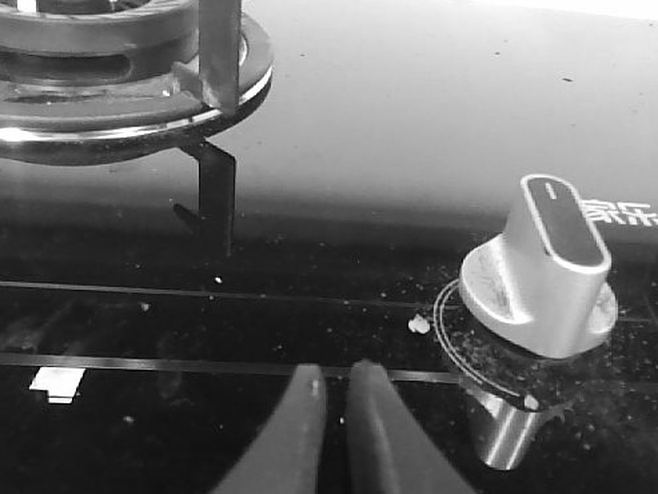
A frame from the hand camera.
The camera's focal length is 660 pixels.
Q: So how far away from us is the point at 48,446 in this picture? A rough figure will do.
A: Roughly 150 millimeters from the viewpoint.
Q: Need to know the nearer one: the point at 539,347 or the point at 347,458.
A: Should be the point at 347,458.
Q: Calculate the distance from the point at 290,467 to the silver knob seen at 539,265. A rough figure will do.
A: It comes to 104 millimeters.
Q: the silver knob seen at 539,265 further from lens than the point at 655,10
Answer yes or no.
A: no
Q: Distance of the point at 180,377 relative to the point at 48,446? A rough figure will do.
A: approx 33 millimeters
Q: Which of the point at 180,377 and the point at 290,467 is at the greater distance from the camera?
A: the point at 180,377
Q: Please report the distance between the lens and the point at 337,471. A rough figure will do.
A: It's 153 millimeters away.
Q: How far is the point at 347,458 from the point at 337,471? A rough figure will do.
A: Roughly 46 millimeters.
